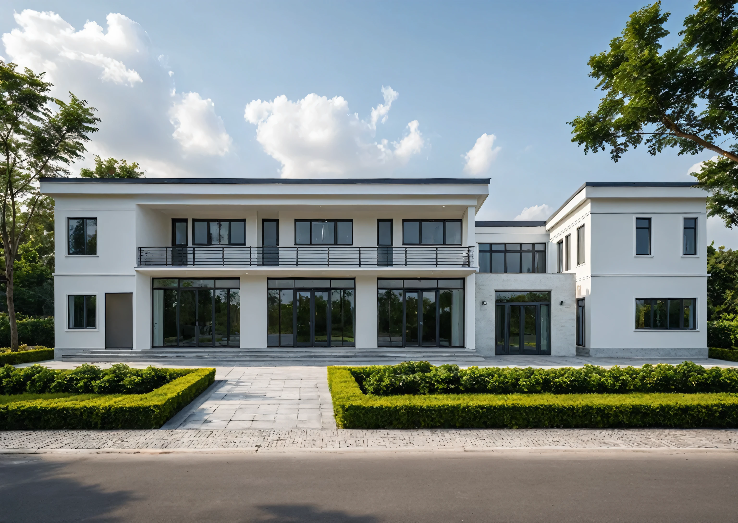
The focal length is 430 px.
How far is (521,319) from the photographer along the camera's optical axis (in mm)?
19016

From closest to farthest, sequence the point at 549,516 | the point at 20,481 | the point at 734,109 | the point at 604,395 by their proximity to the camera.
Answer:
1. the point at 549,516
2. the point at 20,481
3. the point at 604,395
4. the point at 734,109

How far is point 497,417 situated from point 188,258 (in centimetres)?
1543

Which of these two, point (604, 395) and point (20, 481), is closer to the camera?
point (20, 481)

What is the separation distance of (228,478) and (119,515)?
1354mm

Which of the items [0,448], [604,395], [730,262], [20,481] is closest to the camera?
[20,481]

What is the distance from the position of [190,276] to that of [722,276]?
29.0 m

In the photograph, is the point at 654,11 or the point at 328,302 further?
the point at 328,302

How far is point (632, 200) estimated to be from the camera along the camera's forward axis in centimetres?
1806

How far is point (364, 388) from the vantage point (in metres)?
10.6

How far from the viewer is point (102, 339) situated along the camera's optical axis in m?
17.6

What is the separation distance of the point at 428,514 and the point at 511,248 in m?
21.8

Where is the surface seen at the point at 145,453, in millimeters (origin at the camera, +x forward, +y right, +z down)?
(6898, -3547, 3040)

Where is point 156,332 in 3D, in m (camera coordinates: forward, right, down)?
(18.41, -8.98, 3.01)

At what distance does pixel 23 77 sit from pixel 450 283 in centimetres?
1887

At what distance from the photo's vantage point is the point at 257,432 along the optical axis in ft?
26.0

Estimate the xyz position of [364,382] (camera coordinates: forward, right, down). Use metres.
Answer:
(10.18, -0.10, 2.83)

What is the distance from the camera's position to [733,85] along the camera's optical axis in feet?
34.5

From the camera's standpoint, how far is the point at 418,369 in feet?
33.6

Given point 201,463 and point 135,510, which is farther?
point 201,463

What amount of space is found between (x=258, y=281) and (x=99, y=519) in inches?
551

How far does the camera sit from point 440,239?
19328mm

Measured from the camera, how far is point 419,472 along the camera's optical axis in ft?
20.1
